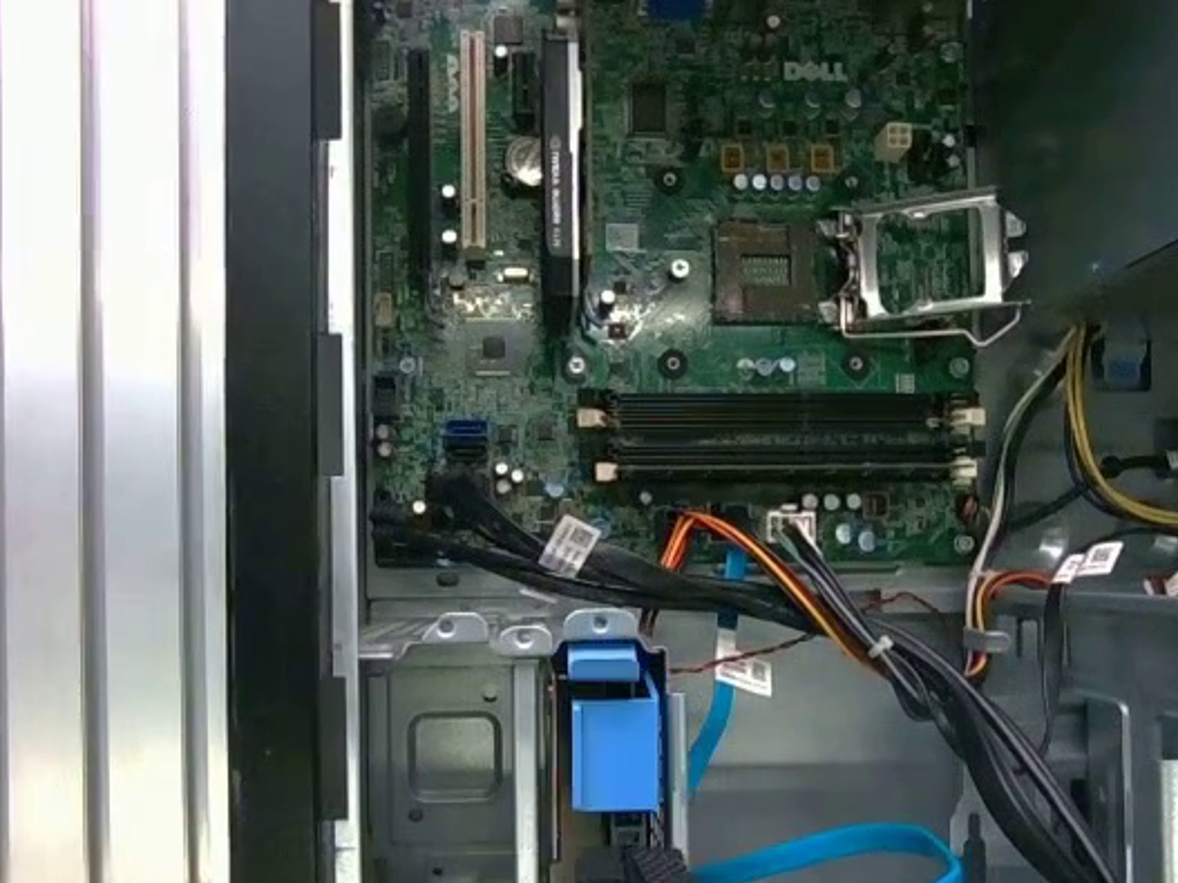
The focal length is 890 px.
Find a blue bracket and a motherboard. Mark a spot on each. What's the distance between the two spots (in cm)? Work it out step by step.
Blue bracket: at (615, 736), depth ≈ 21.1 cm
Motherboard: at (627, 191), depth ≈ 35.6 cm
Difference across the image ≈ 18.8 cm
Depth difference = 35.6 − 21.1 = 14.5 cm
Straight-line distance = √(difference across the image² + depth difference²) = √(18.8² + 14.5²) = 23.7 cm
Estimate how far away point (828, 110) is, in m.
0.361
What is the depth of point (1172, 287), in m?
0.303
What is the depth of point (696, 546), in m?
0.332
